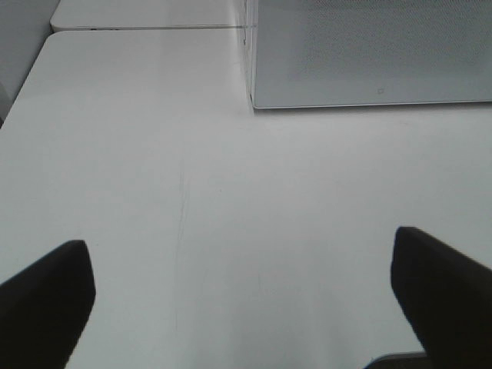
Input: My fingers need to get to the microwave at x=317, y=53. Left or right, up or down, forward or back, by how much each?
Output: right 93 mm, up 38 mm and forward 375 mm
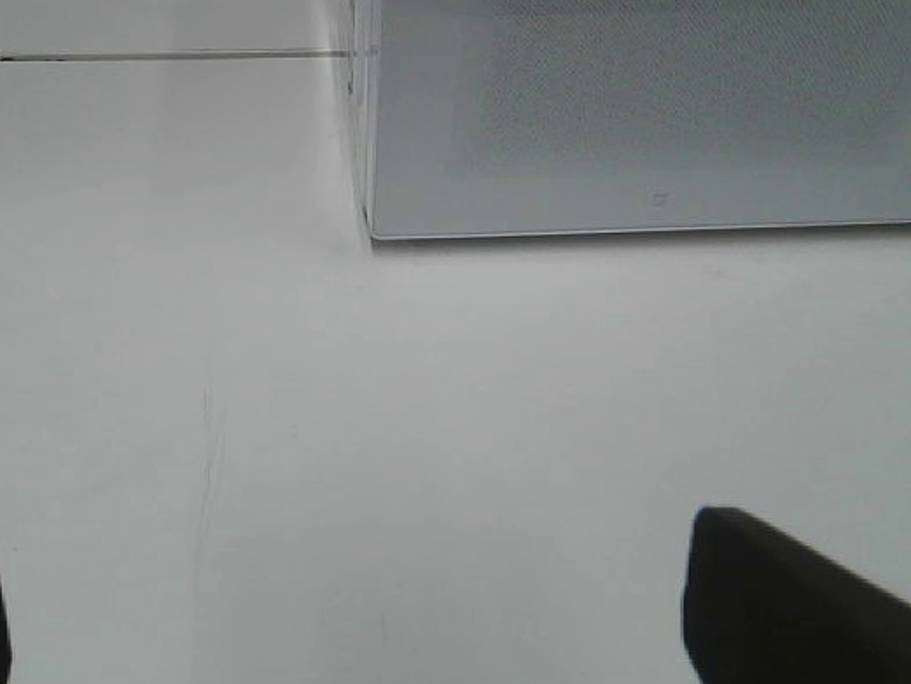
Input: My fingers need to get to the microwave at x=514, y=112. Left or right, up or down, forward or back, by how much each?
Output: right 93 mm, up 38 mm and forward 377 mm
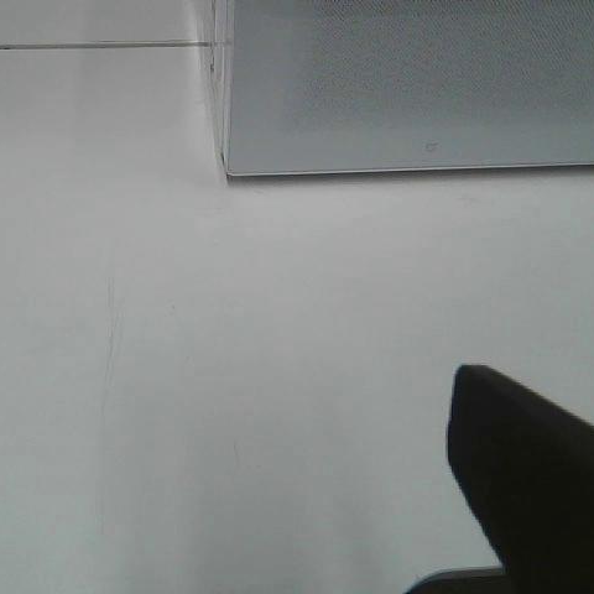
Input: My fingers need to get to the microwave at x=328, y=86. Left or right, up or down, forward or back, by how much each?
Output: right 93 mm, up 38 mm and forward 376 mm
